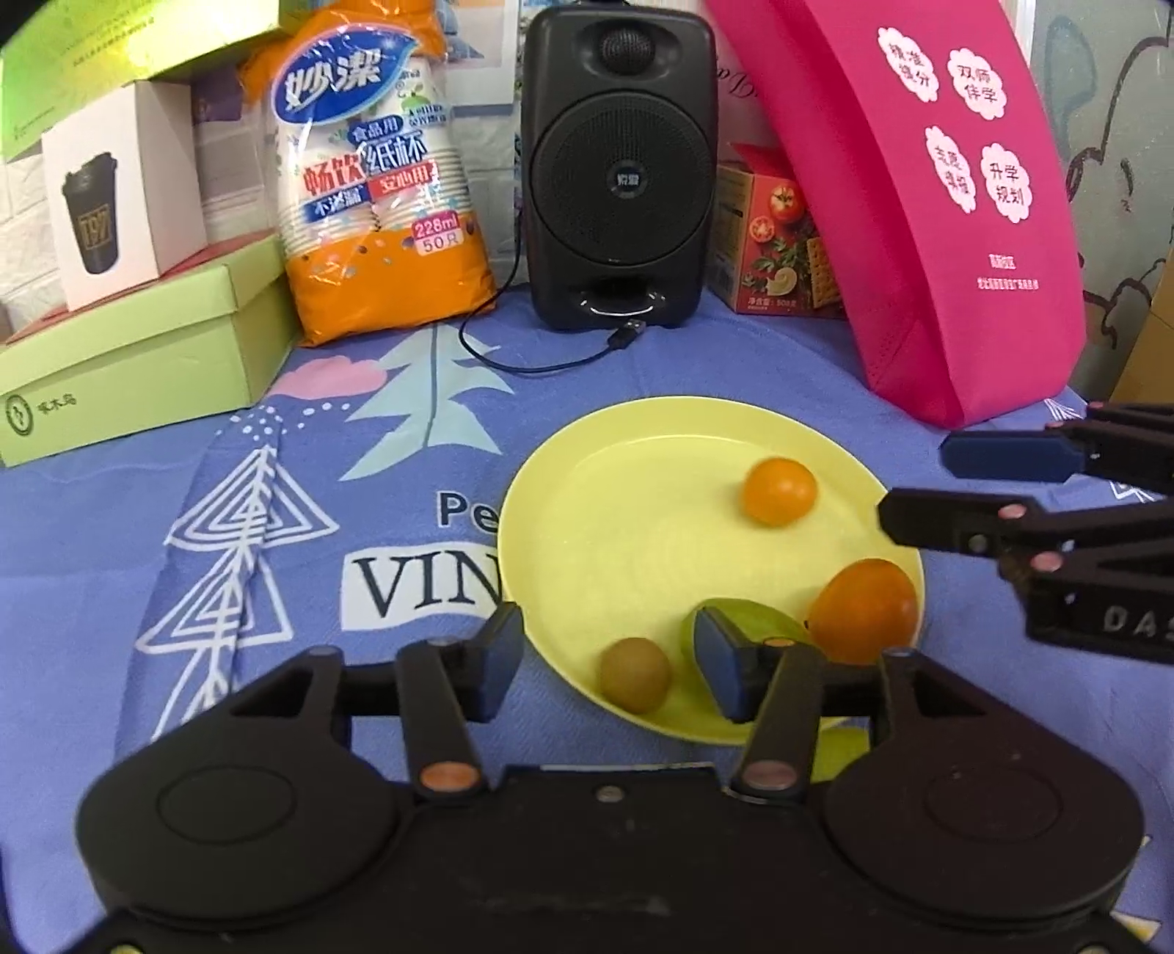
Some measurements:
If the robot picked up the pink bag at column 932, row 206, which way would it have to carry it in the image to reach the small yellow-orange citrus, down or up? Down.
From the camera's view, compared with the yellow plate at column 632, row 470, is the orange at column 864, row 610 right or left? Right.
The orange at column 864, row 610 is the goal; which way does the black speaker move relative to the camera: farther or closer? Closer.
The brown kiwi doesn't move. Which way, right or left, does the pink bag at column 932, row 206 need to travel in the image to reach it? Left.
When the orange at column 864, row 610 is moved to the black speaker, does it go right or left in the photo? Left.
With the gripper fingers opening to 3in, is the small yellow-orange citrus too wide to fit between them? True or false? False.
